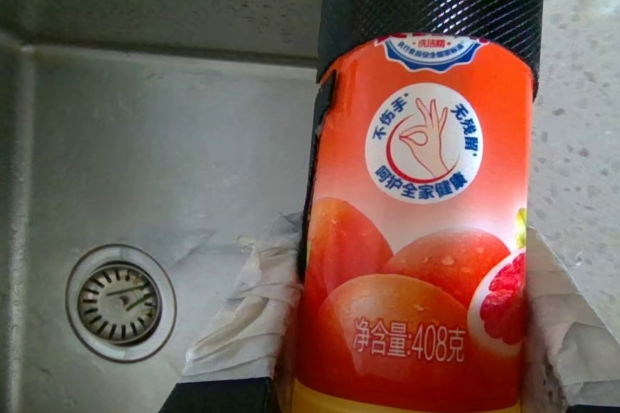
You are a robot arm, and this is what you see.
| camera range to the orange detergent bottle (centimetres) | 9.5 |
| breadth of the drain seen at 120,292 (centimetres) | 10.8 |
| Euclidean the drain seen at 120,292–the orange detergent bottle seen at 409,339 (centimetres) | 41.5 |
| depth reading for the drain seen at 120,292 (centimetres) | 43.4 |
